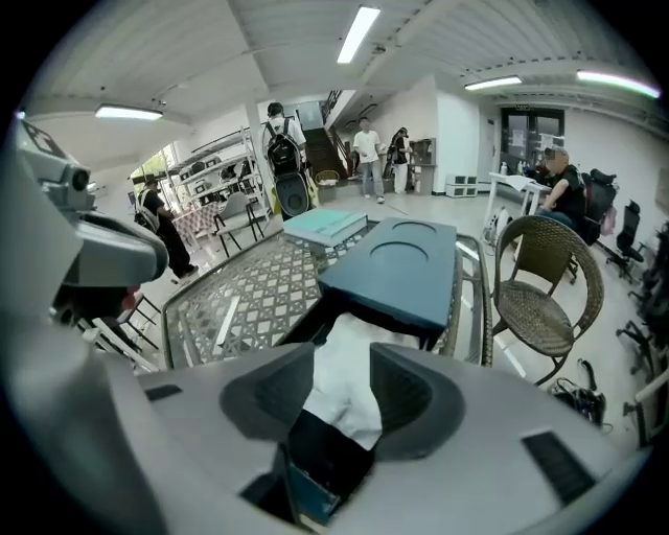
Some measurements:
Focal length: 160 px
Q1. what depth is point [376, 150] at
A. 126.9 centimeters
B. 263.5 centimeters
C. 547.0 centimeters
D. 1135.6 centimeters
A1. B

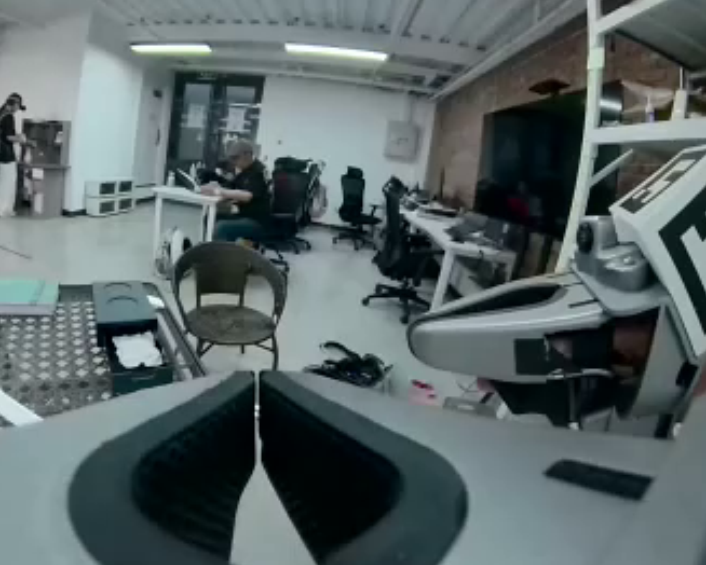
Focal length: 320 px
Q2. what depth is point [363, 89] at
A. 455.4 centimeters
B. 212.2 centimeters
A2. A

